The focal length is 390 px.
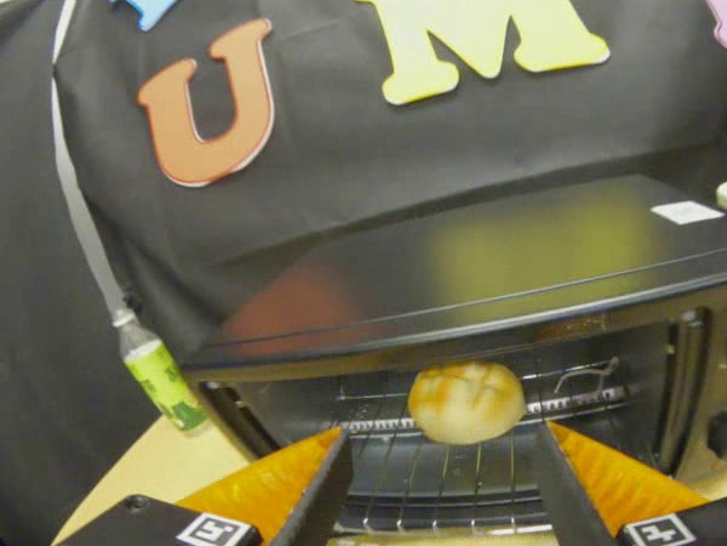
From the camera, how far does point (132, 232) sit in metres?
0.728

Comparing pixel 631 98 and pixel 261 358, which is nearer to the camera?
pixel 261 358

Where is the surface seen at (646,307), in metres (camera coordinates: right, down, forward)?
(0.092, 0.013, 0.104)

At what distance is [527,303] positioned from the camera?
0.427ft

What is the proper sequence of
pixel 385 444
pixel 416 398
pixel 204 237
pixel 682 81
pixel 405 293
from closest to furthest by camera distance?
pixel 405 293, pixel 416 398, pixel 385 444, pixel 682 81, pixel 204 237

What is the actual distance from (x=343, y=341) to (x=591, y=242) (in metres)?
0.131

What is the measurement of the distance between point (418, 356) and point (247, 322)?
12.6cm

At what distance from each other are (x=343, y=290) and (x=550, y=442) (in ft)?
0.475

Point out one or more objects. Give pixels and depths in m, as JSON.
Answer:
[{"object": "oven", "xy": [509, 312], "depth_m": 0.129}, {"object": "rack", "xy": [436, 476], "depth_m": 0.243}, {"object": "bun", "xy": [467, 401], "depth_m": 0.204}, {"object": "bottle", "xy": [158, 373], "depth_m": 0.416}]

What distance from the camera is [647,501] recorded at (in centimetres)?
6.4

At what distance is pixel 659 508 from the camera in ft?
0.193

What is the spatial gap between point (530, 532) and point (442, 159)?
1.750ft

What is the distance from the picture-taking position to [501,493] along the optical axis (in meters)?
0.207

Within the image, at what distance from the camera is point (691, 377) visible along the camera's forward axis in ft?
0.361

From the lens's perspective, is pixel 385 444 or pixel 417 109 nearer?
pixel 385 444

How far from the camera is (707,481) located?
13.9 centimetres

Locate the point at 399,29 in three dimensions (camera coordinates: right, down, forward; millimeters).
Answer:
(30, -439, 498)

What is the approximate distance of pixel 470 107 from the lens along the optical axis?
1.674 ft
